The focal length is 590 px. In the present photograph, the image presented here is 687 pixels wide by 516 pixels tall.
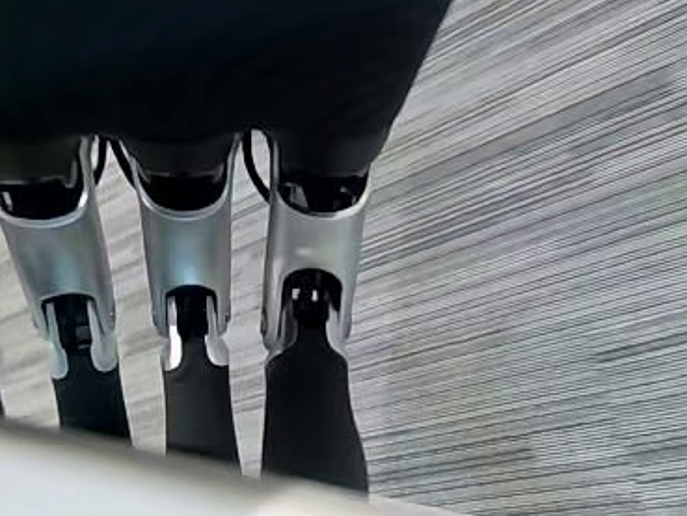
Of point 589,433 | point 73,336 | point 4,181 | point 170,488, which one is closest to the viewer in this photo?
point 170,488

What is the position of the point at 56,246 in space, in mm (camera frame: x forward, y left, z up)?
(123, 62, 2)

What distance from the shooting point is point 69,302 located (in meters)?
0.130

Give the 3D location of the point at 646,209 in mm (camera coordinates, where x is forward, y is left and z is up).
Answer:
(572, -273, 41)

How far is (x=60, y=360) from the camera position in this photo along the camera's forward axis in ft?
0.410

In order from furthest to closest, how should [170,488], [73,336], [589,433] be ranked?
[589,433]
[73,336]
[170,488]

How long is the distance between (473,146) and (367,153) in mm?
587

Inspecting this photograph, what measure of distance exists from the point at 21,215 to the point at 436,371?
21.17 inches

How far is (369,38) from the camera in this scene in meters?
0.077

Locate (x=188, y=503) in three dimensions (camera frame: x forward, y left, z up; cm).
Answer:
(7.1, 2.0, -3.1)

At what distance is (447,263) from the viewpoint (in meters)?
0.632

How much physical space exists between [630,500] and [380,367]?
0.843 ft

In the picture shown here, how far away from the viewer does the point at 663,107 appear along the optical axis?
59.4 centimetres

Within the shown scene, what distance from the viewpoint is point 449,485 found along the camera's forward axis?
581 mm

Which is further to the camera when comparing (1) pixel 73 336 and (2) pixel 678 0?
(2) pixel 678 0

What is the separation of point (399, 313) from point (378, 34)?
57.5cm

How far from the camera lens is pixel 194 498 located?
7.1 centimetres

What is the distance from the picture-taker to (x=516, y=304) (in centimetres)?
59.1

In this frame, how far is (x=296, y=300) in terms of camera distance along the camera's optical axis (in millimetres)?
106

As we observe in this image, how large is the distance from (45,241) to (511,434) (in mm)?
526

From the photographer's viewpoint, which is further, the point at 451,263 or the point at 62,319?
the point at 451,263

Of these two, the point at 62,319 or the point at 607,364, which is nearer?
the point at 62,319
